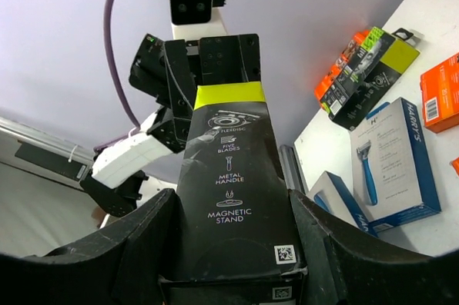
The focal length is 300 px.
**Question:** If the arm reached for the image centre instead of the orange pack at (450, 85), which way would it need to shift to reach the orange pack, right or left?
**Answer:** right

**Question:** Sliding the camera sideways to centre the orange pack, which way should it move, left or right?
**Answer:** right

